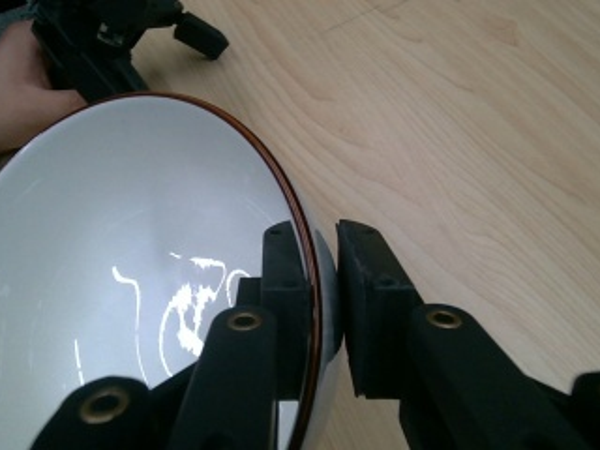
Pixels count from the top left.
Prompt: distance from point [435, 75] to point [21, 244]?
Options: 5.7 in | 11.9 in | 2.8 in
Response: 11.9 in

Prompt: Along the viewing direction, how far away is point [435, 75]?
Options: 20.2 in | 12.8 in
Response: 12.8 in

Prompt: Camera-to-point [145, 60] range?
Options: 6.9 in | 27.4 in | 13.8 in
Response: 13.8 in

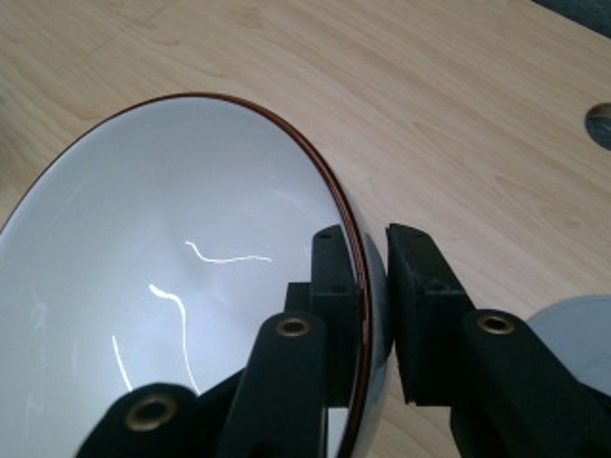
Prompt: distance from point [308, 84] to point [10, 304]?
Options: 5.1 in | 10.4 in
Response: 10.4 in

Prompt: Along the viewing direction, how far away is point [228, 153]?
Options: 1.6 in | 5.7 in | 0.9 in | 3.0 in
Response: 5.7 in

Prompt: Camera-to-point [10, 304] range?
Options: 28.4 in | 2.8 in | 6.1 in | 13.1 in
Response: 6.1 in

